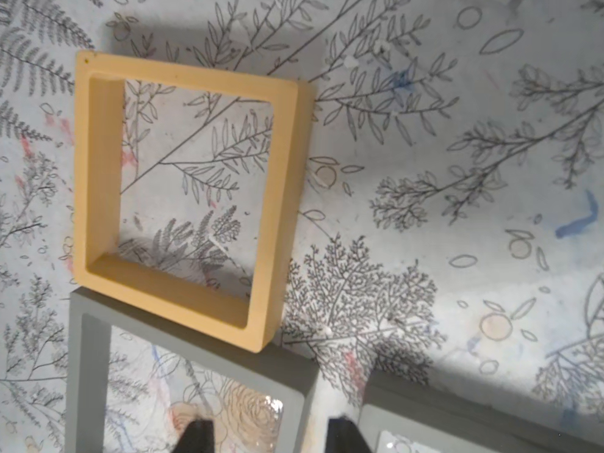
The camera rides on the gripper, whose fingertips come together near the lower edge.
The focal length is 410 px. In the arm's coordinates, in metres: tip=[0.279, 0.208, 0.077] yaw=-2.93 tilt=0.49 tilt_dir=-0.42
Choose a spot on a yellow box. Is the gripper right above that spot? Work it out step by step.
Yellow box: pixel (244, 323)
Going straight down, the gripper lands at: (340, 320)
Error right in the picture ≈ -0.033 m
Error up in the picture ≈ 0.001 m
Picture right, in the arm's axes = (cos(yaw), sin(yaw)) = (cos(-2.93), sin(-2.93)) = (-0.978, -0.210)
Picture up, in the arm's axes = (-sin(yaw), cos(yaw)) = (0.210, -0.978)
Move = error right × picture right + error up × picture up = -0.033 × (-0.978, -0.210) + 0.001 × (0.210, -0.978) = (0.032, 0.006) m
Goal = tip + move = (0.279, 0.208) + (0.032, 0.006) = (0.311, 0.214) m
Length of the move = √(0.032² + 0.006²) = 0.033 m
Lined up (within 0.02 m)? 0.033 ≥ 0.02, so no
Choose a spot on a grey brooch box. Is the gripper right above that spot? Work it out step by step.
Grey brooch box: pixel (276, 372)
Going straight down, the gripper lands at: (340, 320)
Error right in the picture ≈ -0.020 m
Error up in the picture ≈ -0.016 m
Picture right, in the arm's axes = (cos(yaw), sin(yaw)) = (cos(-2.93), sin(-2.93)) = (-0.978, -0.210)
Picture up, in the arm's axes = (-sin(yaw), cos(yaw)) = (0.210, -0.978)
Move = error right × picture right + error up × picture up = -0.020 × (-0.978, -0.210) + (-0.016) × (0.210, -0.978) = (0.016, 0.020) m
Goal = tip + move = (0.279, 0.208) + (0.016, 0.020) = (0.295, 0.228) m
Length of the move = √(0.016² + 0.020²) = 0.026 m
Lined up (within 0.02 m)? 0.026 ≥ 0.02, so no
